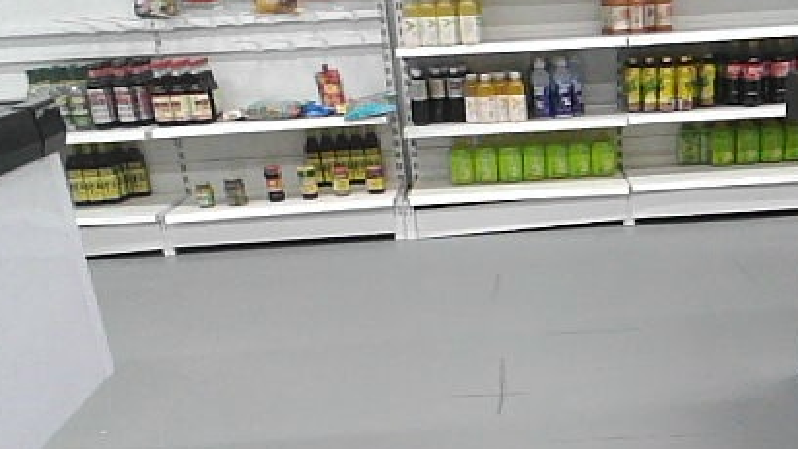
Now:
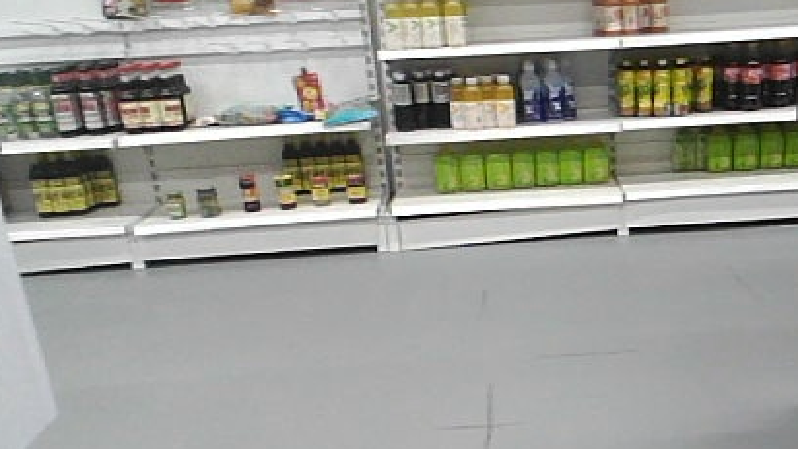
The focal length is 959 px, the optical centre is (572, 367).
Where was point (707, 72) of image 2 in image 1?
[710, 70]
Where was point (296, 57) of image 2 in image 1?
[317, 54]
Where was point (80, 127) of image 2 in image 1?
[114, 120]
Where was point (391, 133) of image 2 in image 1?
[408, 127]
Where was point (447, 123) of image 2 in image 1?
[461, 117]
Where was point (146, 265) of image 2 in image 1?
[177, 251]
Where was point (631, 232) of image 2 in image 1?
[637, 222]
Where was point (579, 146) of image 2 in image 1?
[587, 140]
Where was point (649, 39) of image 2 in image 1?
[654, 38]
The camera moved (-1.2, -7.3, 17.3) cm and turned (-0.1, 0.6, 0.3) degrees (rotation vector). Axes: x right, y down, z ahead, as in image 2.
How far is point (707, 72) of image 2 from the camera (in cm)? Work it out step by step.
In image 1: (710, 70)
Lens distortion: small
With the camera's turn undone = (710, 70) rotated by (0.1, -0.6, -0.3) degrees = (698, 68)
Shift in x = 698 − 707 = -9 px, too small to triangulate
Depth ≈ 376.3 cm
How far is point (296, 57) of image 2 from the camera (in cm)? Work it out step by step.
In image 1: (317, 54)
Lens distortion: small
With the camera's turn undone = (317, 54) rotated by (0.1, -0.6, -0.3) degrees = (304, 53)
Shift in x = 304 − 296 = 8 px, too small to triangulate
Depth ≈ 381.7 cm
